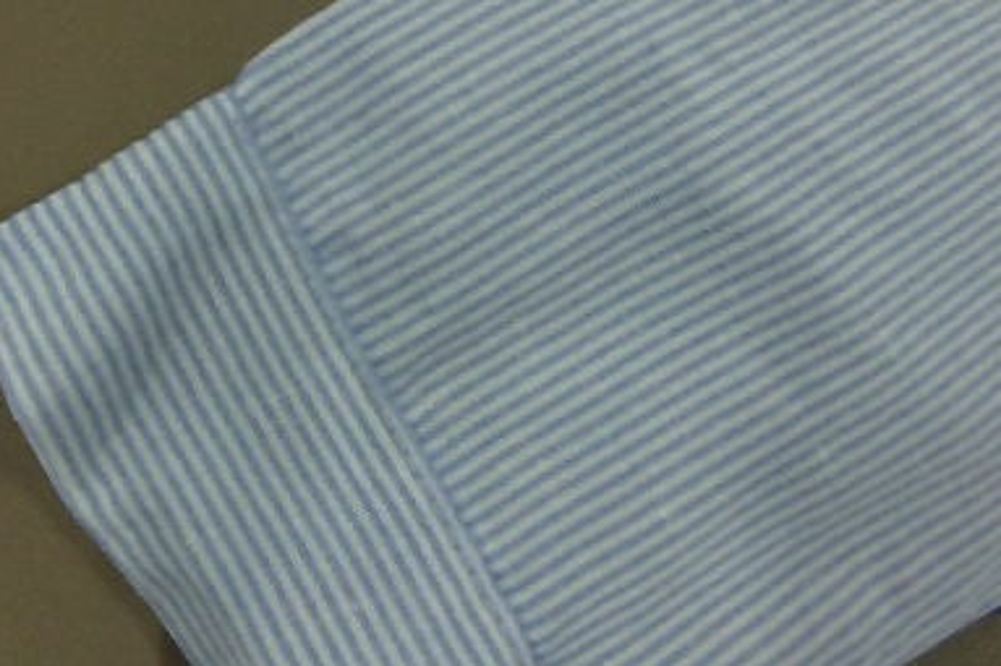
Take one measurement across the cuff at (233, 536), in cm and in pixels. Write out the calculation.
Actual size ≈ 4.0 cm
Edges: (139, 587), (408, 442)
Size in pixels = √((408 − 139)² + (587 − 442)²) = 306 px
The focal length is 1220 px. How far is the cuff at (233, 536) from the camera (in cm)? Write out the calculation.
Distance = focal length × actual size / size in pixels = 1220 × 4.0 / 306 = 15.9 cm
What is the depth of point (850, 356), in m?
0.175
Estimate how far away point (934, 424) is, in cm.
17.8
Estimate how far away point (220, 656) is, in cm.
16.2
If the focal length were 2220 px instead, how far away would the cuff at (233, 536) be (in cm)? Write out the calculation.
Distance = focal length × actual size / size in pixels = 2220 × 4.0 / 306 = 29.0 cm
